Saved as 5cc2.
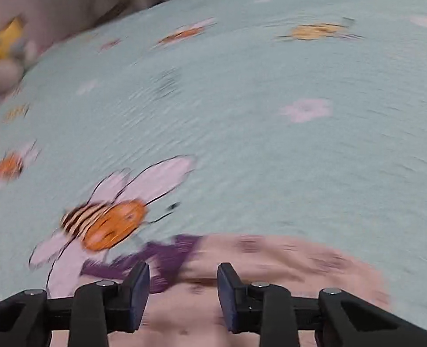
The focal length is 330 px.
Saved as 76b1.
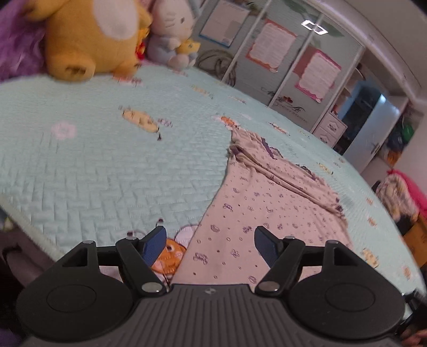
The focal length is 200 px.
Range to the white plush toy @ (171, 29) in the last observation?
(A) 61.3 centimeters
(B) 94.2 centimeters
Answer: (B) 94.2 centimeters
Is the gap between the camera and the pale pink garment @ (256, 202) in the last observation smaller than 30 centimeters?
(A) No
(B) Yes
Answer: (A) No
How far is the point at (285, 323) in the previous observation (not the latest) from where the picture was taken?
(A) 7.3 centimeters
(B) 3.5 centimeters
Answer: (A) 7.3 centimeters
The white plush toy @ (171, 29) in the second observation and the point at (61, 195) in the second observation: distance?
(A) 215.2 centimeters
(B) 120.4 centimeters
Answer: (B) 120.4 centimeters
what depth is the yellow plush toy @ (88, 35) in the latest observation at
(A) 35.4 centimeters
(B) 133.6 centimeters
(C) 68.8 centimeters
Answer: (A) 35.4 centimeters
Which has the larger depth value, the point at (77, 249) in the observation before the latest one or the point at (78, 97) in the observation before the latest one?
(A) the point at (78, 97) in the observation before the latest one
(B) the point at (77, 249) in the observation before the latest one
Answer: (A) the point at (78, 97) in the observation before the latest one
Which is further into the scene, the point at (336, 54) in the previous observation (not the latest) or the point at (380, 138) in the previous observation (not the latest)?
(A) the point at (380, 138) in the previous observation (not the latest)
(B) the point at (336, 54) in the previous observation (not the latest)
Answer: (B) the point at (336, 54) in the previous observation (not the latest)
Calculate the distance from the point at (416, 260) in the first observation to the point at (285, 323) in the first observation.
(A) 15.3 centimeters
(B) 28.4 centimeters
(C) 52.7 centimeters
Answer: (A) 15.3 centimeters
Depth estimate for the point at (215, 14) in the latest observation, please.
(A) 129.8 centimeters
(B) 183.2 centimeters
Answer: (B) 183.2 centimeters
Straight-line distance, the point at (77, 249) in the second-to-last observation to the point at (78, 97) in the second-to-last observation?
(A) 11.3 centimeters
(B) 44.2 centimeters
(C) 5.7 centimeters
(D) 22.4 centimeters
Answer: (B) 44.2 centimeters
